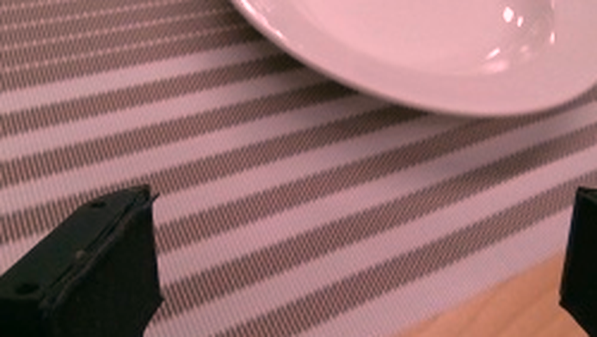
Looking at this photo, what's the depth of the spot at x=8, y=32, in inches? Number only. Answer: 9.0
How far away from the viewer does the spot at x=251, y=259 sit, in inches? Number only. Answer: 7.4
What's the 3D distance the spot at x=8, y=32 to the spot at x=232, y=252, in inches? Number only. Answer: 5.5
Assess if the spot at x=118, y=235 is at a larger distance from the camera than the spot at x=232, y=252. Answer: No.
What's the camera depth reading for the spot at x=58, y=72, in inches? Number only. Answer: 8.7
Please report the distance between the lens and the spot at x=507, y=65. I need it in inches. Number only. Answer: 9.7
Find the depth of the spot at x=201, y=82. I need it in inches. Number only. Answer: 9.1
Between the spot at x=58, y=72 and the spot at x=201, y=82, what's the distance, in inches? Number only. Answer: 2.3
